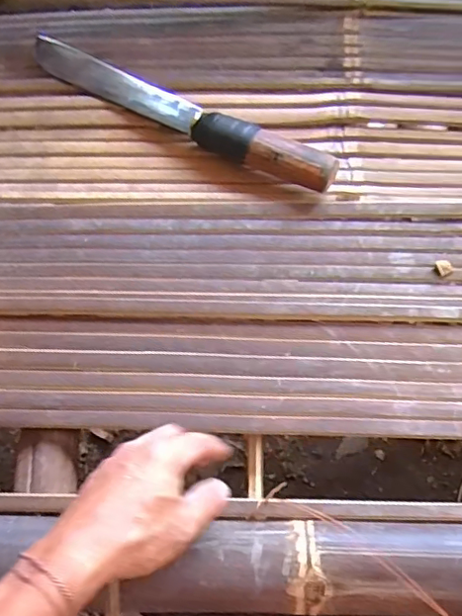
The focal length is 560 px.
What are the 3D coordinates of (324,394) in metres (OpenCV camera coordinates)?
(0.075, 0.068, 0.441)

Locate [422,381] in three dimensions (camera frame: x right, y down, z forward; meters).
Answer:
(0.153, 0.059, 0.445)

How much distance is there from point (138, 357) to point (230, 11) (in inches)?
15.77

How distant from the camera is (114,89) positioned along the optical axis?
55.9 centimetres

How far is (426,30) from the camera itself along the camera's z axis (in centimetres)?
60.2

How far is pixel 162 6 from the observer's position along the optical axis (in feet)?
2.091

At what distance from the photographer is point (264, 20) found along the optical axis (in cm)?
60.0

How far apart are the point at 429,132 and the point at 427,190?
70 millimetres

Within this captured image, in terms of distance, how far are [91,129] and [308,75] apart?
22.3 cm

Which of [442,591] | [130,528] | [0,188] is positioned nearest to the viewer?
[130,528]

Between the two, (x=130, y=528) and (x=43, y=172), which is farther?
(x=43, y=172)

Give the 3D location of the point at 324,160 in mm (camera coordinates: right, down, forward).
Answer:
(82, -129, 493)

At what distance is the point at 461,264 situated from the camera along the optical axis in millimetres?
486

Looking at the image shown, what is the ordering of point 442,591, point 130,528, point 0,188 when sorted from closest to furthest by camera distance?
1. point 130,528
2. point 442,591
3. point 0,188

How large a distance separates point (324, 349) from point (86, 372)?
0.645 ft

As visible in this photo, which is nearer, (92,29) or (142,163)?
(142,163)

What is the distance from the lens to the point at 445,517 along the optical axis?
0.417 m

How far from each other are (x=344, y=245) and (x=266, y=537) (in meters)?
0.252

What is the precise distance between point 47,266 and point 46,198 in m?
0.075

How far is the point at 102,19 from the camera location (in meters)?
0.632

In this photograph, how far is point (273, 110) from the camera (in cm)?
55.2

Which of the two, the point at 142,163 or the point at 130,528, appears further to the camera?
the point at 142,163

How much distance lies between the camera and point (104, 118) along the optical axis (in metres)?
0.551
